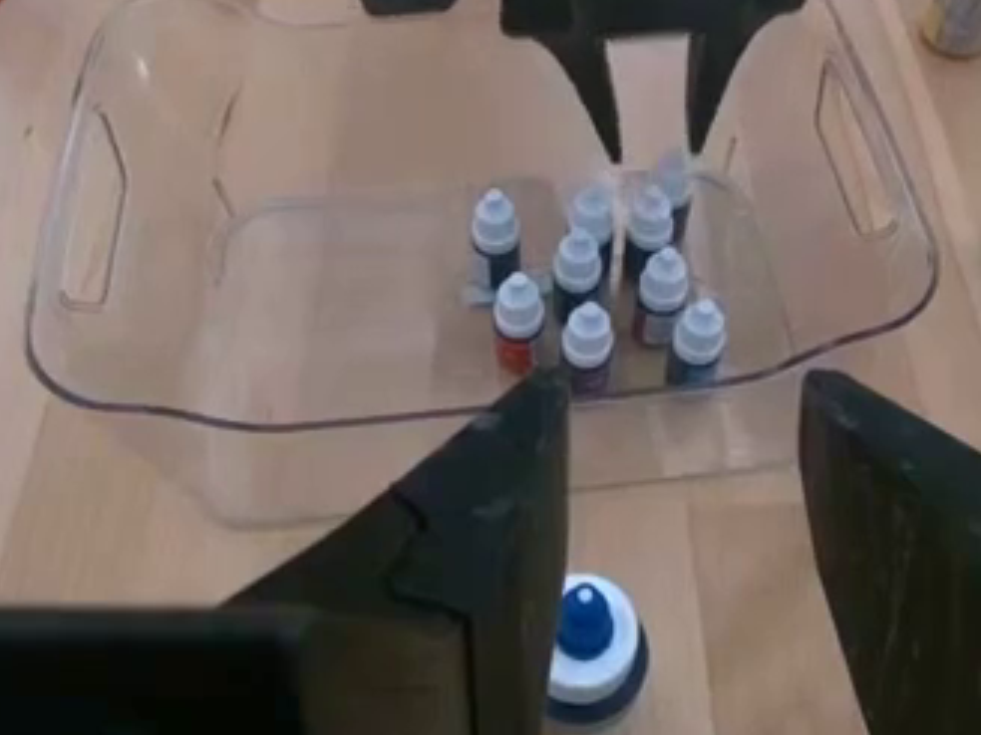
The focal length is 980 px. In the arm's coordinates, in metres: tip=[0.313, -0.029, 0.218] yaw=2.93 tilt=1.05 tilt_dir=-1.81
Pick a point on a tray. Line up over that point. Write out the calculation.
Tray: at (171, 380)
Spot straight below the gripper: below the picture
Error right in the picture ~ -0.160 m
Error up in the picture ~ 0.150 m
Picture right, in the arm's axes = (cos(yaw), sin(yaw)) = (cos(2.93), sin(2.93)) = (-0.978, 0.210)
Picture up, in the arm's axes = (-sin(yaw), cos(yaw)) = (-0.210, -0.978)
Move = error right * picture right + error up * picture up = -0.160 * (-0.978, 0.210) + 0.150 * (-0.210, -0.978) = (0.125, -0.180) m
Goal = tip + move = (0.313, -0.029) + (0.125, -0.180) = (0.438, -0.209) m
Length of the move = sqrt(0.125**2 + (-0.180)**2) = 0.219 m
Lined up already (within 0.02 m)? 0.219 >= 0.02, so no
